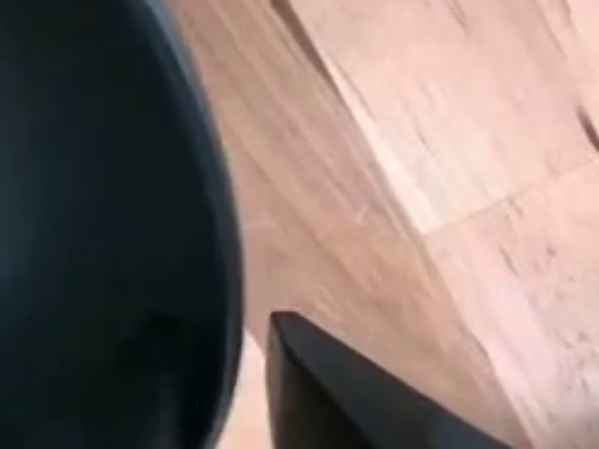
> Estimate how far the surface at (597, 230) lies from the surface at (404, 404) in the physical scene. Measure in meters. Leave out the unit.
0.106
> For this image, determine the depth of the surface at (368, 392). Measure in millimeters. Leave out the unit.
82
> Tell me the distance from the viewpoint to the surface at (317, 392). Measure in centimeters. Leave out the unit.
8.3
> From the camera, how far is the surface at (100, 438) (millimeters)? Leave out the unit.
67
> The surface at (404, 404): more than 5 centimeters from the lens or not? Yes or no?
Yes.
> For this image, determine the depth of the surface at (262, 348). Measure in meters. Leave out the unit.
0.183
